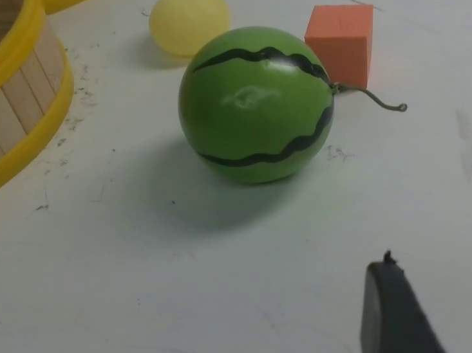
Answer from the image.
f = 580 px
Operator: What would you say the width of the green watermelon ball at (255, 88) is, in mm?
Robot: 72
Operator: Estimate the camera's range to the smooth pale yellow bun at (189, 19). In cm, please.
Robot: 37.9
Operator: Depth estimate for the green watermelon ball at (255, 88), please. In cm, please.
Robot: 25.5
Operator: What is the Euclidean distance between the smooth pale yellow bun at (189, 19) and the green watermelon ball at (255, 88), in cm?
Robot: 14.3
